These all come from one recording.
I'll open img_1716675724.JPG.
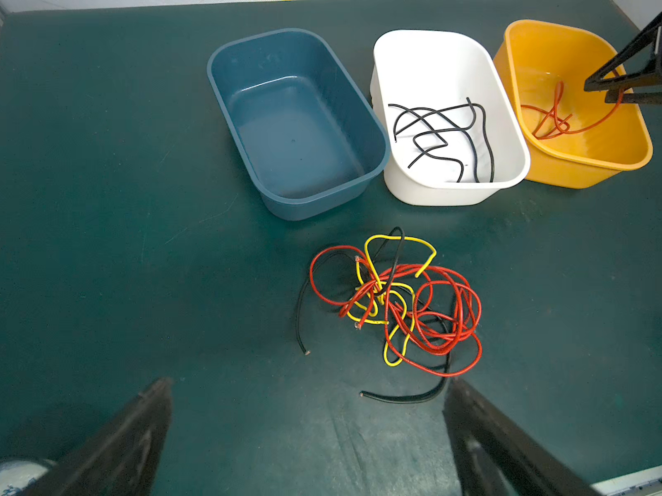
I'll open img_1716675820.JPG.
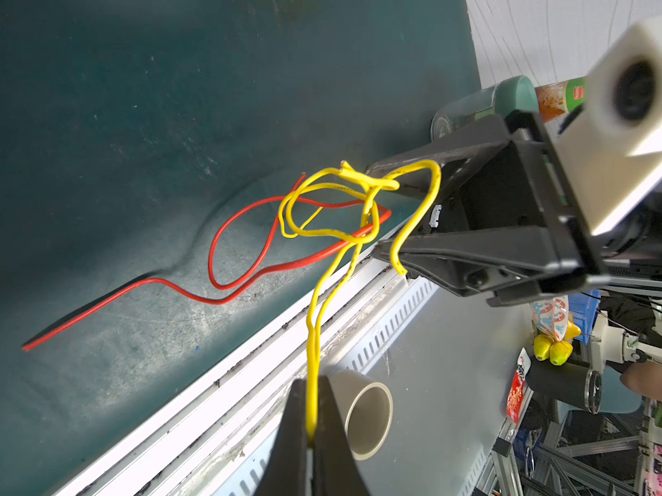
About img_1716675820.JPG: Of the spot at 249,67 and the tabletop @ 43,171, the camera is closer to the tabletop @ 43,171.
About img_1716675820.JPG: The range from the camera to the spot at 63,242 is 16.5 cm.
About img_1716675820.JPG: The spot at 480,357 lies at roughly 56.3 cm from the camera.
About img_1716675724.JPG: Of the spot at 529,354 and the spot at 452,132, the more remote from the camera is the spot at 452,132.
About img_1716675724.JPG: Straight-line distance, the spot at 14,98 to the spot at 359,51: 52.5 cm.
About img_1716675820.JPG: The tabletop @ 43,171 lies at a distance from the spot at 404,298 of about 39.1 cm.
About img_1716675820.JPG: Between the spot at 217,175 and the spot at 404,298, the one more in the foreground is the spot at 217,175.
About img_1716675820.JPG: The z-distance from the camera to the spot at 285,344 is 28.2 cm.
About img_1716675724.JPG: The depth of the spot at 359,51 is 47.0 cm.
